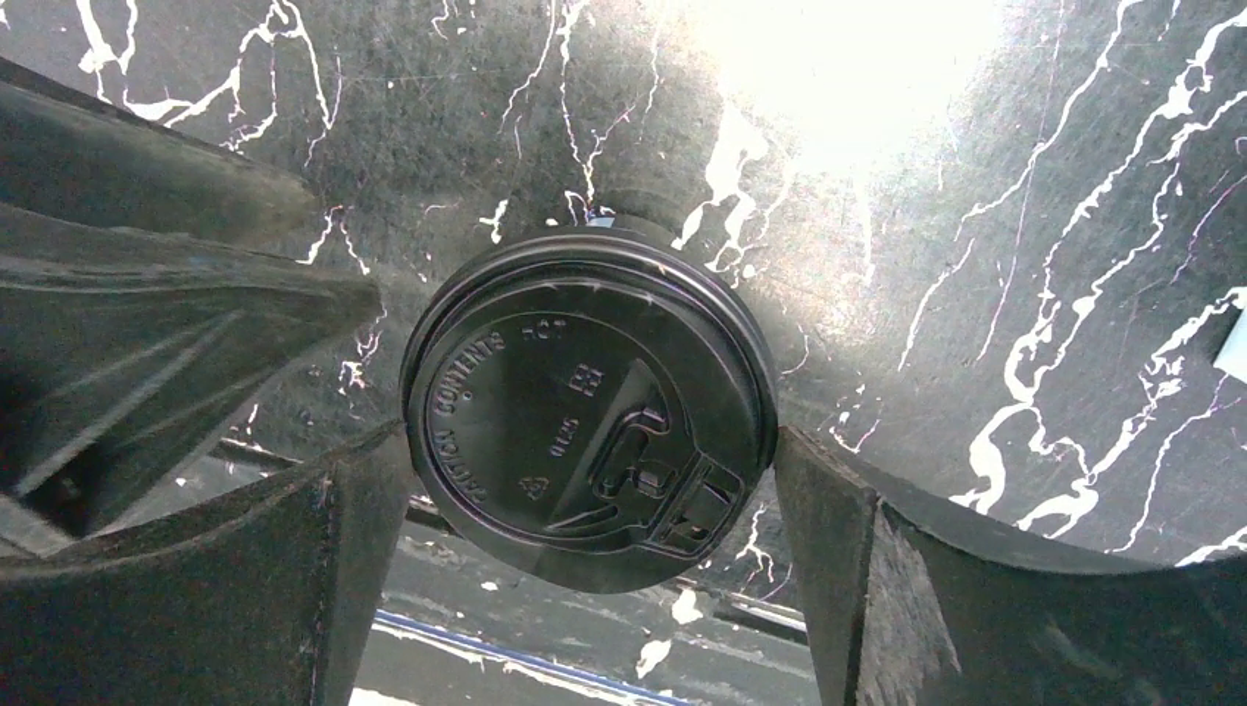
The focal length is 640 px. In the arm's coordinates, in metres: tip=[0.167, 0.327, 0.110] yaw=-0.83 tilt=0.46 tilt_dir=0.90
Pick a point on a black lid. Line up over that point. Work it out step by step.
Black lid: at (590, 396)
Going straight down, the gripper lands at: (591, 434)
Error right in the image ≈ 0.000 m
Error up in the image ≈ 0.013 m
Image right, in the arm's axes = (cos(yaw), sin(yaw)) = (cos(-0.83), sin(-0.83)) = (0.675, -0.738)
Image up, in the arm's axes = (-sin(yaw), cos(yaw)) = (0.738, 0.675)
Move = error right × image right + error up × image up = 0.000 × (0.675, -0.738) + 0.013 × (0.738, 0.675) = (0.010, 0.009) m
Target = tip + move = (0.167, 0.327) + (0.010, 0.009) = (0.177, 0.336) m
Distance to move = √(0.010² + 0.009²) = 0.013 m
Already lined up (within 0.02 m)? 0.013 < 0.02, so yes
